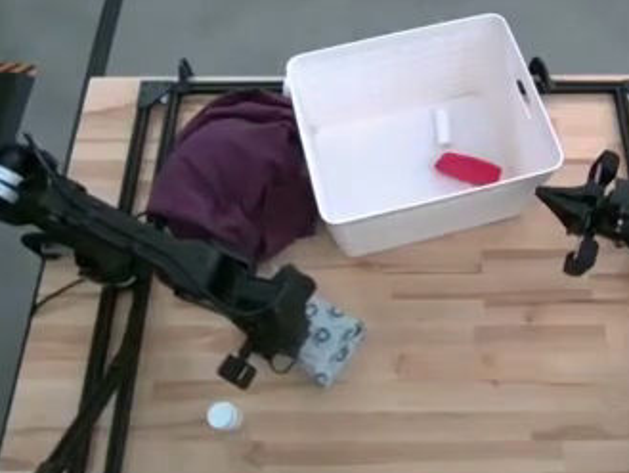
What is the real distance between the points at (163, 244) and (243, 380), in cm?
24.1
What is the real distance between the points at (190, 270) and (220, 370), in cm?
19.4
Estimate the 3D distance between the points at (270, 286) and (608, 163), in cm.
50.3
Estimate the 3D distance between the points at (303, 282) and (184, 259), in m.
0.215
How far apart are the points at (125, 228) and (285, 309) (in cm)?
21.8
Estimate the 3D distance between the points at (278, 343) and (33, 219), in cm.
34.5
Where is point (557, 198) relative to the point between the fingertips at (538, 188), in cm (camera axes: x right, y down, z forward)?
2.3, 1.3, -1.5
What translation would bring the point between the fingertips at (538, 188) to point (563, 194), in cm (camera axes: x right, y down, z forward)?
3.4, 0.8, -0.5
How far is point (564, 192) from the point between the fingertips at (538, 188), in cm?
3.7
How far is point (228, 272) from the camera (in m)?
0.776
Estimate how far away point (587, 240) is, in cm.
81.7
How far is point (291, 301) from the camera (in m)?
0.782
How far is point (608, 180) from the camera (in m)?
0.890
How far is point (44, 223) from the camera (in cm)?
68.2
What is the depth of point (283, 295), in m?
0.770
